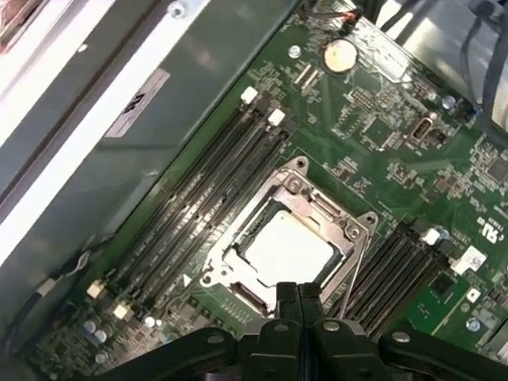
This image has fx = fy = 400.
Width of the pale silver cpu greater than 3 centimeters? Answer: Yes.
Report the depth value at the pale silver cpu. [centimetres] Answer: 24.2 centimeters.
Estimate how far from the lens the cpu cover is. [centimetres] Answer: 24.8 centimeters.
